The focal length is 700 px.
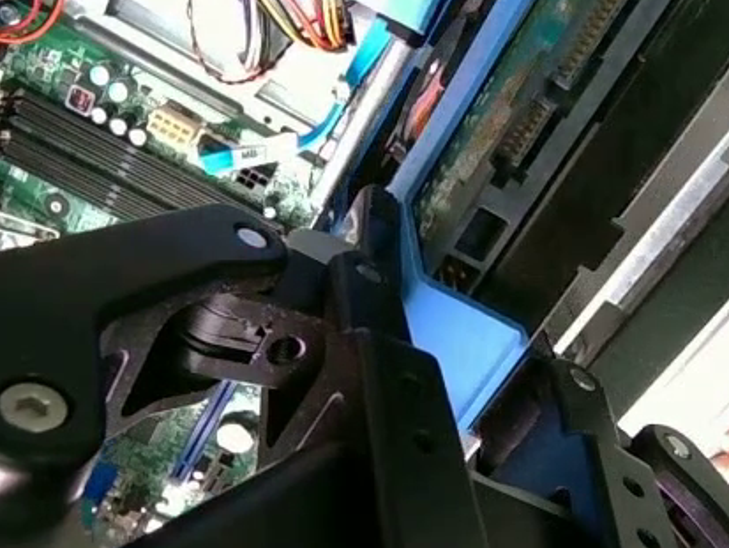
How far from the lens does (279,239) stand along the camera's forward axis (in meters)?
0.115

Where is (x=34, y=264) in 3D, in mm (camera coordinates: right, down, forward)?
(-39, -1, 84)

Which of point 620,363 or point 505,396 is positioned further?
point 620,363

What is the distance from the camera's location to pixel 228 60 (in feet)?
1.041

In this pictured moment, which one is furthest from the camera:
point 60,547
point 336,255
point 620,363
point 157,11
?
point 157,11

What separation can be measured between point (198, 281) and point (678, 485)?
0.082 meters

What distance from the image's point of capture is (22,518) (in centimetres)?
6.6

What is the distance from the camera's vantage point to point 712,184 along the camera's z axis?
16.9 centimetres

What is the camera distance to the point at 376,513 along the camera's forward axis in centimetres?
7.1

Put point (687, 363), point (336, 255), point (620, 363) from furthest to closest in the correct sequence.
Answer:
point (687, 363) → point (620, 363) → point (336, 255)

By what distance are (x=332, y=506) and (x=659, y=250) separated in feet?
0.435

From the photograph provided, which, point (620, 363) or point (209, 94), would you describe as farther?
point (209, 94)

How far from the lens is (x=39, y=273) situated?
83 mm

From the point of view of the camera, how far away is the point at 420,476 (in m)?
0.076

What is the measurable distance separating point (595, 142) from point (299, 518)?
0.092 meters

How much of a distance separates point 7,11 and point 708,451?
1.424ft

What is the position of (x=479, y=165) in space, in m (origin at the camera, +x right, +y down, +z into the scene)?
(0.023, -0.022, 0.140)

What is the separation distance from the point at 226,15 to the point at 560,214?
0.226 m

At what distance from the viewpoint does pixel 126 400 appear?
9.6 cm

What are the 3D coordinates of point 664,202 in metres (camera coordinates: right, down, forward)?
(0.076, -0.018, 0.174)

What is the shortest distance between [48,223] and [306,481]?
315mm

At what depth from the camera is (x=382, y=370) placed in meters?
0.090

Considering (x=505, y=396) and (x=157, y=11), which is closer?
(x=505, y=396)
